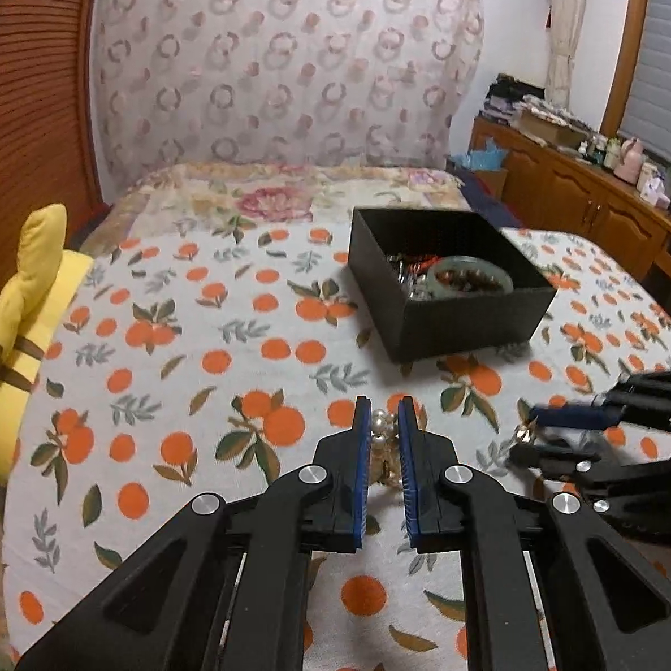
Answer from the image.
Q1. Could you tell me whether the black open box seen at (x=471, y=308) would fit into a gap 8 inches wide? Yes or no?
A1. Yes

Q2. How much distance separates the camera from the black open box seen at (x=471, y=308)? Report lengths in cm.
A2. The camera is 22.2 centimetres from the black open box seen at (x=471, y=308).

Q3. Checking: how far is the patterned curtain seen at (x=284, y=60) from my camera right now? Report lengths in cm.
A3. Approximately 147.1 centimetres.

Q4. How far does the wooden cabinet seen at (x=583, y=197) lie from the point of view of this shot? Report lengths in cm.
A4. I'd say 138.7 centimetres.

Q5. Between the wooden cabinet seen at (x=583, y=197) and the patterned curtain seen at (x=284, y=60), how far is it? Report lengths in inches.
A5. Looks like 68.0 inches.

